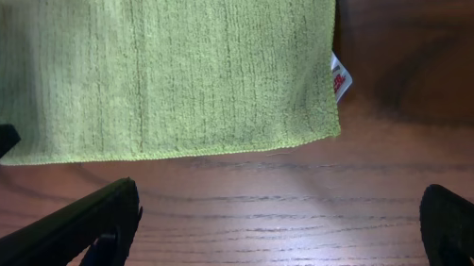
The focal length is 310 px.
vertical offset of the small white tag @ [342, 78] from the tool axis in the gripper frame in centimeters? 0.6 centimetres up
Is the separation between the green cloth @ [160, 25] and the tool tip below 10 centimetres? Return a boolean. false
Say whether the arm needs to shift left or right to align with the small white tag @ [342, 78]. right
Where along the depth axis is the small white tag @ [342, 78], counting from the camera in centimeters? about 17.8 centimetres
